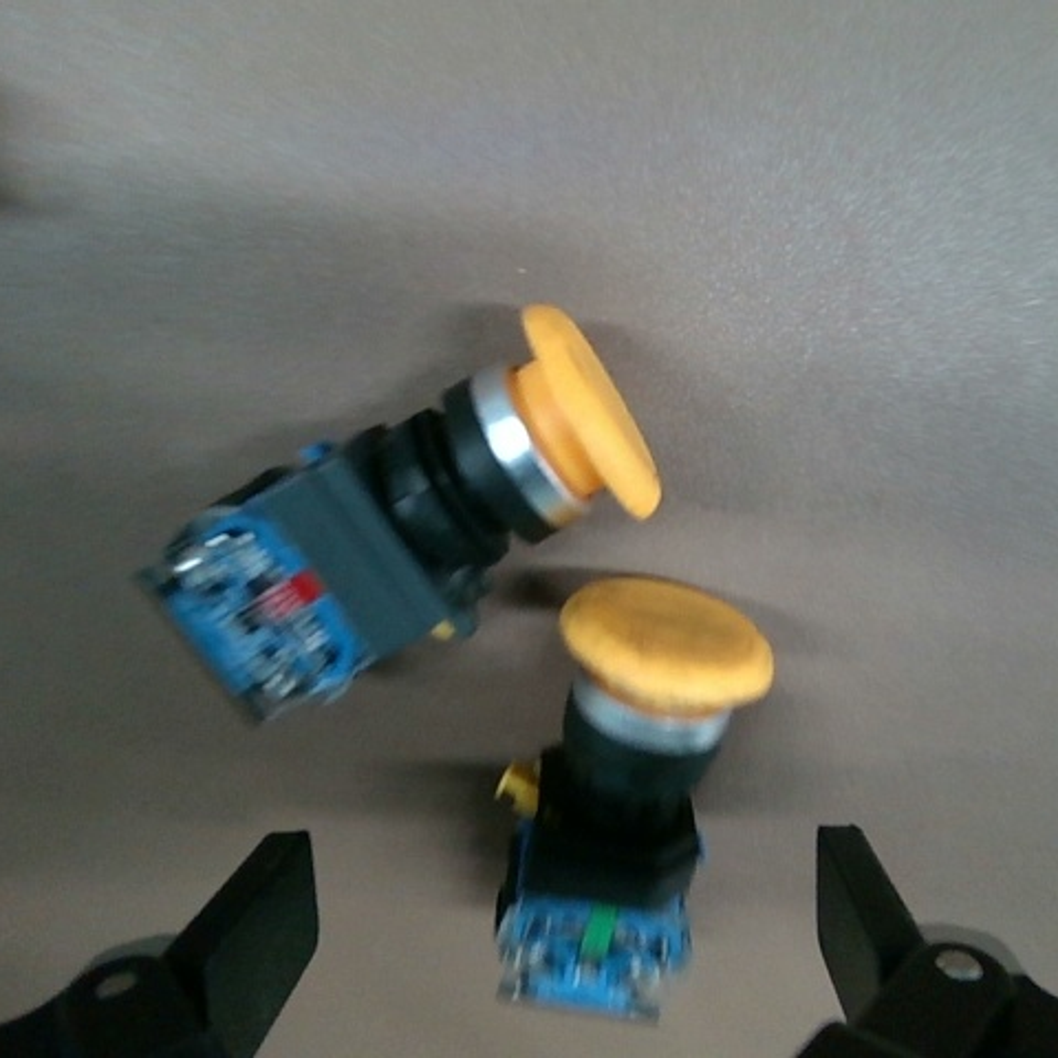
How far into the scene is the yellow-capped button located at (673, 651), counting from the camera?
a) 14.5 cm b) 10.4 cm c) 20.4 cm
a)
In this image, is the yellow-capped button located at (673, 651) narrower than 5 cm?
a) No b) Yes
b)
